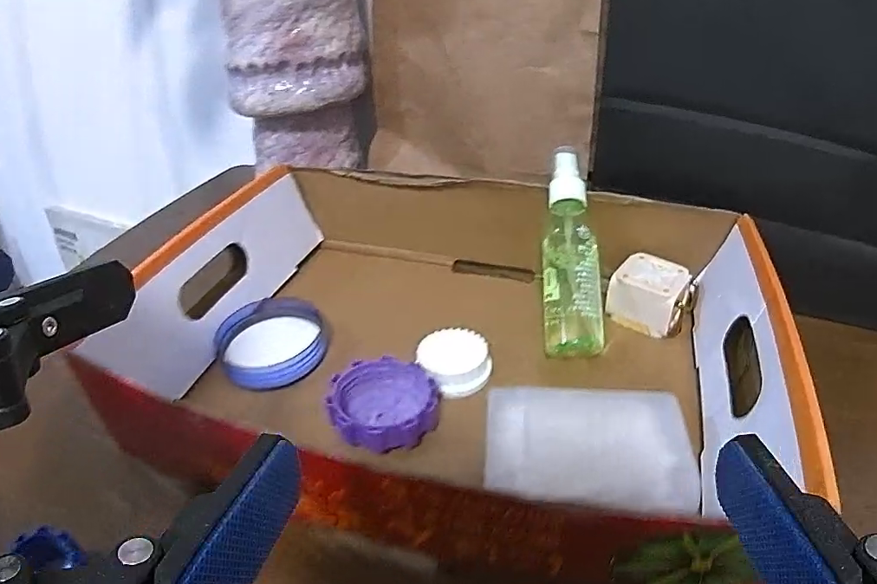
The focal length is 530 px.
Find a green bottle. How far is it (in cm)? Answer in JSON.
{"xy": [572, 296], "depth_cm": 28.4}
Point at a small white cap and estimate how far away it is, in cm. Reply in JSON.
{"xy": [568, 187], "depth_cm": 30.9}
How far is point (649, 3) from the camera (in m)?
0.284
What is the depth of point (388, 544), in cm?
19.1
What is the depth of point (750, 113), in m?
0.296
